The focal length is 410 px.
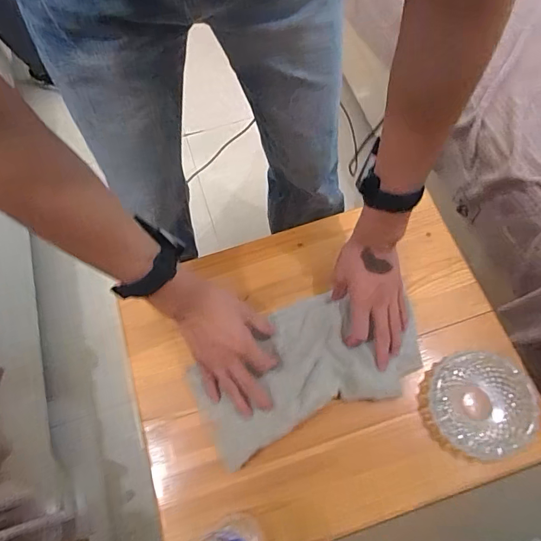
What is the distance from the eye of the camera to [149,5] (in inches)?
17.02

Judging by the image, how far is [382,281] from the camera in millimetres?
504

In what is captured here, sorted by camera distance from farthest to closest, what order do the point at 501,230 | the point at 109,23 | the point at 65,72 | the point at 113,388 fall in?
the point at 113,388 > the point at 501,230 > the point at 65,72 > the point at 109,23

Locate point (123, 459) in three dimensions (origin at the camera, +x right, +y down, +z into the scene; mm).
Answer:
(-383, 494, 1063)

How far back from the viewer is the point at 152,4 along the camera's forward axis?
1.418 ft

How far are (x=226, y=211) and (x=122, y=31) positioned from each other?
2.966 ft

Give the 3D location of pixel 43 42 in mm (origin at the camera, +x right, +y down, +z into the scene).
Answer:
(-267, -269, 481)

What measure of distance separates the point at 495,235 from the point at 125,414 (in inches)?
40.79

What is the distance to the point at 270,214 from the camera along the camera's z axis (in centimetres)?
93.6

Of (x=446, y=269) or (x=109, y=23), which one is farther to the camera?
(x=446, y=269)

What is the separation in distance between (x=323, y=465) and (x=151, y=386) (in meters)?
0.25

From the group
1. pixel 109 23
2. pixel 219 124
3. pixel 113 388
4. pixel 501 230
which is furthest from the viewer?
pixel 113 388

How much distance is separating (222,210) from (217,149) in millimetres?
341

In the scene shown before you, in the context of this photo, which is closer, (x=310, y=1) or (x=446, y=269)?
(x=310, y=1)

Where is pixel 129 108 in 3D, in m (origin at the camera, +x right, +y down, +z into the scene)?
(-0.187, -0.216, 0.542)

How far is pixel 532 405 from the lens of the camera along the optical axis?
1.652 feet

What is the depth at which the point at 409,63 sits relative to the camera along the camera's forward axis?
0.35m

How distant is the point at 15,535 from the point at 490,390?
0.80 meters

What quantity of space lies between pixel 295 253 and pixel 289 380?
0.19 metres

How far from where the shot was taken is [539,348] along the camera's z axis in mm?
724

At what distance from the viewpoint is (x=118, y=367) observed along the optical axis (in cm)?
121.7

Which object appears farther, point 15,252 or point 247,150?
point 247,150

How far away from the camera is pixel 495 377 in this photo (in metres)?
0.52
